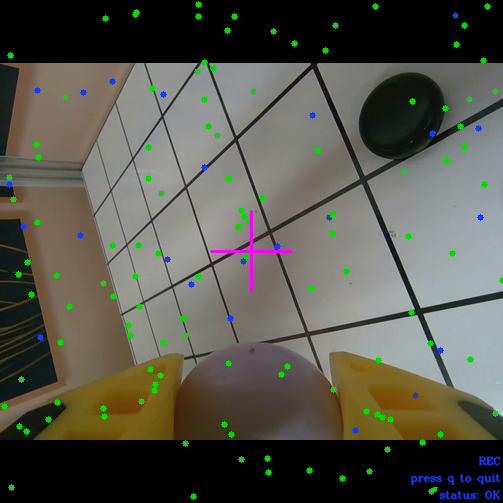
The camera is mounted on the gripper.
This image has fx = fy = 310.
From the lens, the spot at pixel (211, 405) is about 3.2 in away.
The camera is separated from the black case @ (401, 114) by 7.3 in.
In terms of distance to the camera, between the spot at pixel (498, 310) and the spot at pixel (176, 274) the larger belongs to the spot at pixel (176, 274).
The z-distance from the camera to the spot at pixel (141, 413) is 2.4 in.
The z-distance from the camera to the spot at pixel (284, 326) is 11.8 in.
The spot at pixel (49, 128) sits 21.1 in from the camera.
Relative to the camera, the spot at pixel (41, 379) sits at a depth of 20.6 in.
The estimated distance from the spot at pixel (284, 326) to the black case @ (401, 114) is 7.8 in.
